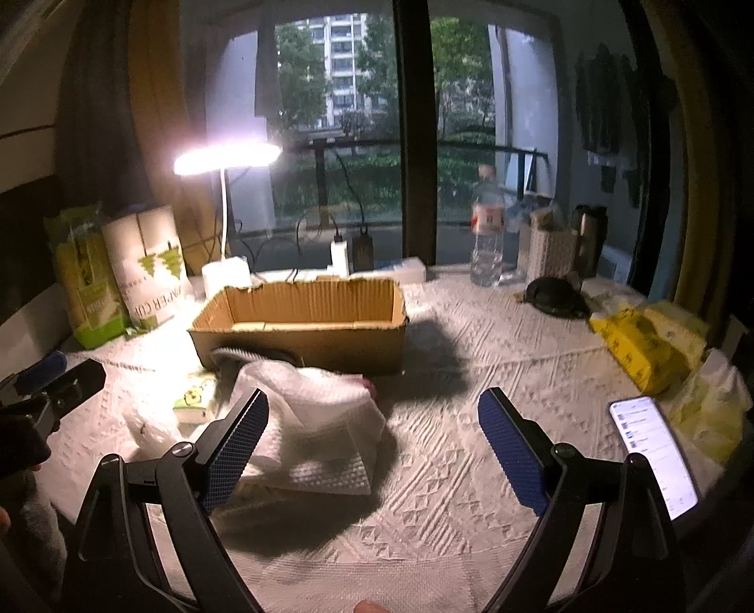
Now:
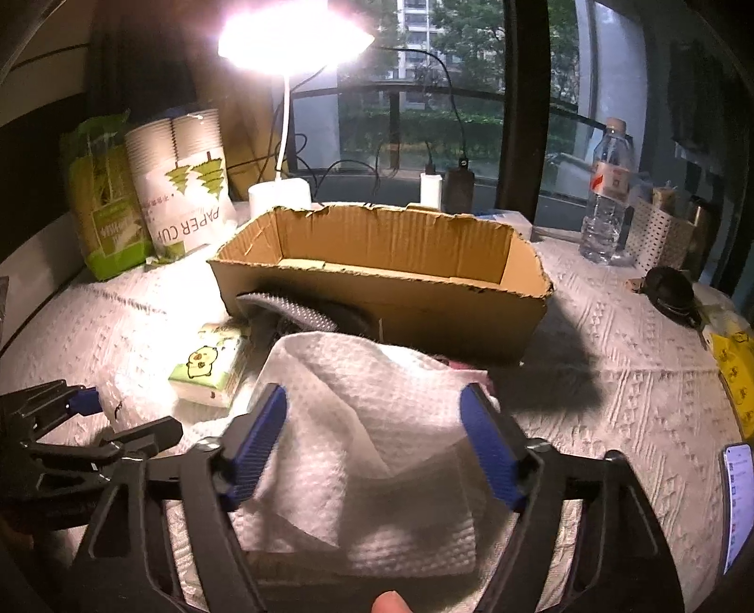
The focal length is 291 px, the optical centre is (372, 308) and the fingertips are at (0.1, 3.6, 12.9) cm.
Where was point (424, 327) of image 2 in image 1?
[331, 357]
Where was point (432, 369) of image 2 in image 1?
[328, 377]
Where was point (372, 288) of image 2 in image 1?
[292, 337]
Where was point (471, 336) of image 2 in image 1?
[360, 359]
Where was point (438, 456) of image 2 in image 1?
[332, 419]
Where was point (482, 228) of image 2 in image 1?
[371, 284]
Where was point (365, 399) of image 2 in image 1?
[286, 389]
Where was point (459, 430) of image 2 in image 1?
[342, 404]
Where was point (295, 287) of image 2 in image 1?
[246, 342]
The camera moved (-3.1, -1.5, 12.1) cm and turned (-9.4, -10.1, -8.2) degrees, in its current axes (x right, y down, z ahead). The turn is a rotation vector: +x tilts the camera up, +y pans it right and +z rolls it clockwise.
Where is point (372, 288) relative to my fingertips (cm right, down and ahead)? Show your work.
Match in image 1: (292, 337)
Lens distortion: too large to triangulate
Depth by eye: about 18.3 cm
Right of the camera = (x - centre x) * depth / focal length = (372 - 372) * 18.3 / 291 = 0.0 cm
Down from the camera = (y - centre y) * depth / focal length = (288 - 308) * 18.3 / 291 = -1.3 cm
Offset = (right, down, depth) - fingertips = (0.0, -1.3, 18.3) - (0.1, 3.6, 12.9) = (-0.1, -4.9, 5.4) cm
If I closed now, would that point be between the fingertips? no
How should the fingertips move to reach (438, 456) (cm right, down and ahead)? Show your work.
Match in image 1: (332, 419)
Lens distortion: too large to triangulate
Depth by eye: about 11.1 cm
Right of the camera: about 2.8 cm
Down from the camera: about 6.4 cm
Offset = (right, down, depth) - fingertips = (2.8, 6.4, 11.1) - (0.1, 3.6, 12.9) = (2.7, 2.8, -1.8) cm
If I closed now, would that point be between the fingertips? no
